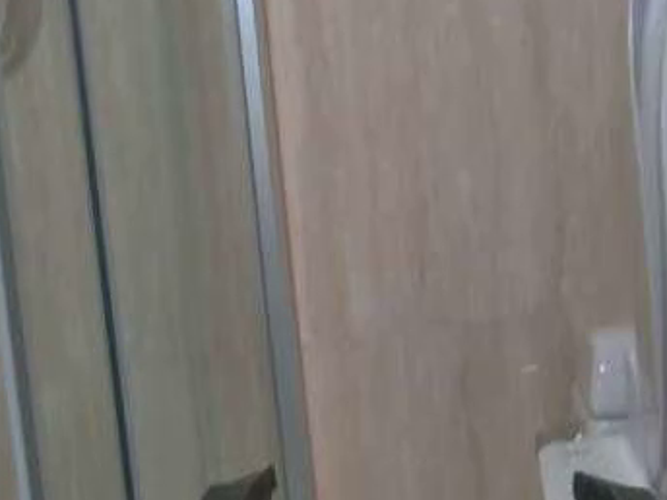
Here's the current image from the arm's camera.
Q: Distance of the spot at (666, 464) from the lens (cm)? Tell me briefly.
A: Estimated at 47.3 centimeters.
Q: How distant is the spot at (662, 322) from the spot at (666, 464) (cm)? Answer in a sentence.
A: I get 9.0 centimeters.
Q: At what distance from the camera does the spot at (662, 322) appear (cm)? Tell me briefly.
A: Depth: 45.5 centimeters.
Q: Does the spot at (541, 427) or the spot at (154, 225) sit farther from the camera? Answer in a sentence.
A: The spot at (541, 427), it's more distant.
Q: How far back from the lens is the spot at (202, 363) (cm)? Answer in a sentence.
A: I'd estimate 71.5 centimeters.
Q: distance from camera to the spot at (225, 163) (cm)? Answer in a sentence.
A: The depth is 84.0 centimeters.
